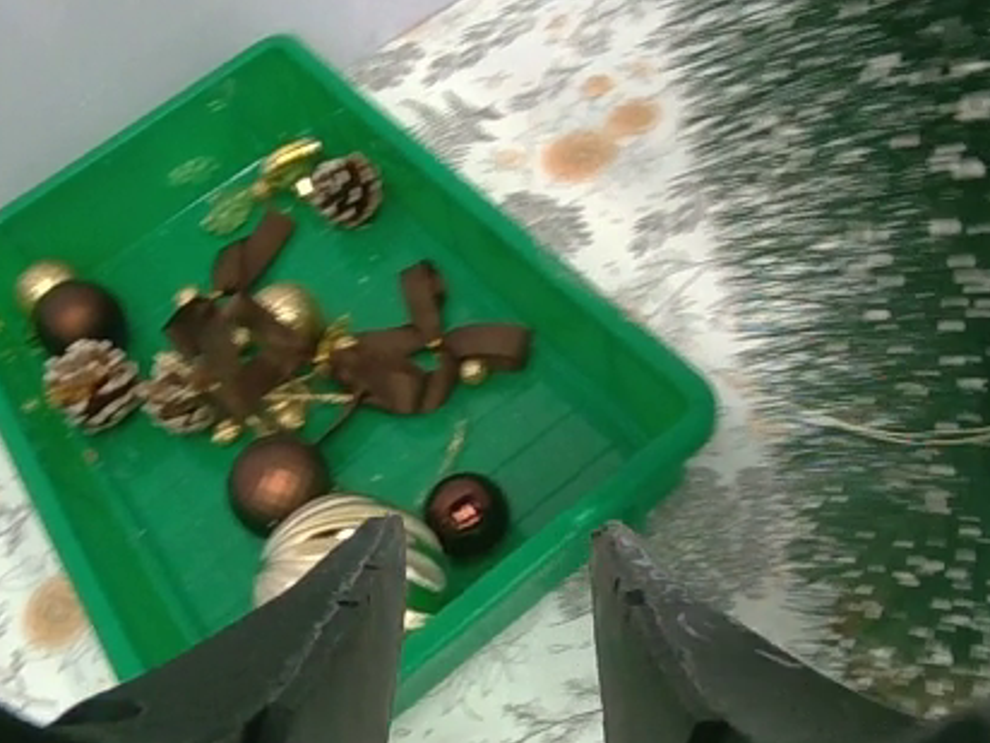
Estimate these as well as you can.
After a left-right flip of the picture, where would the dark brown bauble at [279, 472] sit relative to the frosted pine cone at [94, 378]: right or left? left
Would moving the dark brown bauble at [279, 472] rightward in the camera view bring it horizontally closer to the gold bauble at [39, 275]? no
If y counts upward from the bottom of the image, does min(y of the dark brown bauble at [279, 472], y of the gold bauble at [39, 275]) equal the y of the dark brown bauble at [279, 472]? yes
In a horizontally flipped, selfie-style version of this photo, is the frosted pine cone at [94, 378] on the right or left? right
